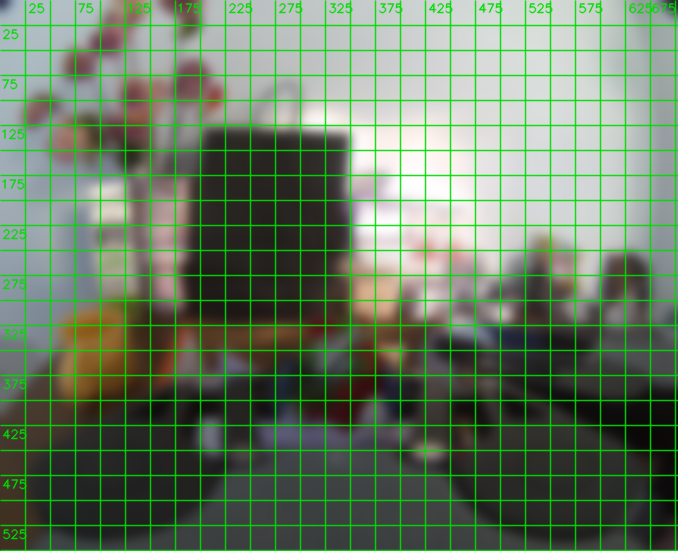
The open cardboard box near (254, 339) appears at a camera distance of 368 mm.
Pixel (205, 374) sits 328 mm from the camera.
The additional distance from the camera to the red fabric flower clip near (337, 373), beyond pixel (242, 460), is 75 mm.
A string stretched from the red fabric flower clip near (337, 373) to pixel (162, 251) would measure 454 mm.
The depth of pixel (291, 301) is 551 mm.
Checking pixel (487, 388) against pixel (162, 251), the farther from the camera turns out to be pixel (162, 251).
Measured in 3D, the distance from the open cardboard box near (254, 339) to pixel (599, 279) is 1221 mm.
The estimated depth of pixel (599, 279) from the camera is 896 mm.
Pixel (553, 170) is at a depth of 717 mm.
